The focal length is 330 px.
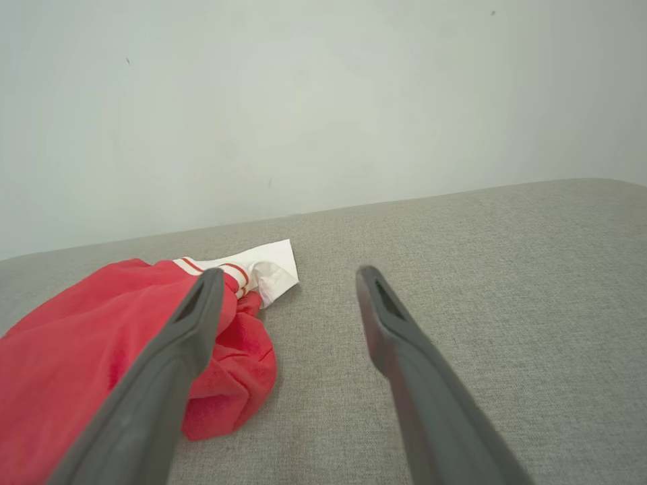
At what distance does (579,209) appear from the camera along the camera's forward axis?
353mm

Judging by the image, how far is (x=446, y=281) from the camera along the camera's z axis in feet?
0.883

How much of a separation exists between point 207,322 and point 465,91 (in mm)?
594

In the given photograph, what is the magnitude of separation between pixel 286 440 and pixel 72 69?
706 mm

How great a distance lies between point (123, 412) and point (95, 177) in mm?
738

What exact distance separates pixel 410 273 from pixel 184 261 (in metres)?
0.208

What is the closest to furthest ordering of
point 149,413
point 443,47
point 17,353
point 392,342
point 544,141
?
1. point 149,413
2. point 392,342
3. point 17,353
4. point 443,47
5. point 544,141

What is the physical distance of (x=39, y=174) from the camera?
2.117ft

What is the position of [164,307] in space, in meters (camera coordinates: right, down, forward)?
(-0.102, 0.042, 0.203)

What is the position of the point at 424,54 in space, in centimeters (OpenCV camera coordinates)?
(15.4, -28.9, 53.5)

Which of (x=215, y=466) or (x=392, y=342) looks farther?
(x=215, y=466)

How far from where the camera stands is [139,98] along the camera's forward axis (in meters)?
0.577

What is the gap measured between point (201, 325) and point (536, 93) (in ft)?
2.122

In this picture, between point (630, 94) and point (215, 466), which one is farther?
point (630, 94)

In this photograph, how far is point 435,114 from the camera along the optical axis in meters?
0.570

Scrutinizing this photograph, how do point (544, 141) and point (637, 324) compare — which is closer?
point (637, 324)

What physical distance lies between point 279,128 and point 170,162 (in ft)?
0.726

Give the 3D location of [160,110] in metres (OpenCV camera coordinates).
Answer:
(-0.289, -0.236, 0.583)

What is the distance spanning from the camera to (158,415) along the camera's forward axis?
0.063 m

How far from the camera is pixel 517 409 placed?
0.571 feet

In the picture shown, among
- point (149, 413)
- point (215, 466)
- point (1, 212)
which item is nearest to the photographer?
point (149, 413)

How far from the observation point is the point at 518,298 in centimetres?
24.3

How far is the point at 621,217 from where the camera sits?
330mm
